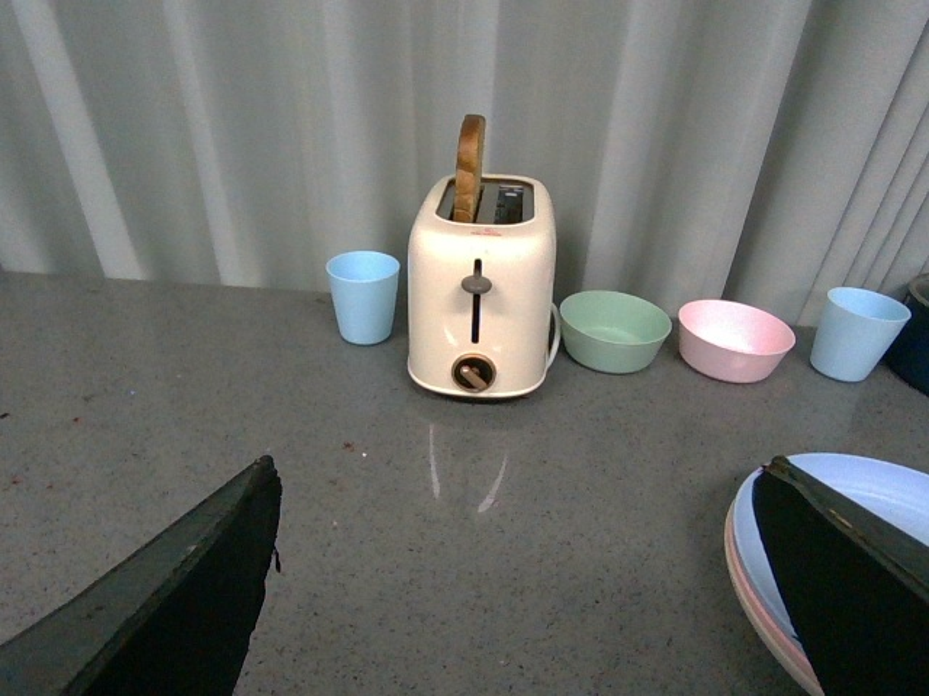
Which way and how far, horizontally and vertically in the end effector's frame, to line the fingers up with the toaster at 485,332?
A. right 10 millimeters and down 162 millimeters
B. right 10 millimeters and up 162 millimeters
A
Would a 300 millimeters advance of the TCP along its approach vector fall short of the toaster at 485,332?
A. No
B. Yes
B
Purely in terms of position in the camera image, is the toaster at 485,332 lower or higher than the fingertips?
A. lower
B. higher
B
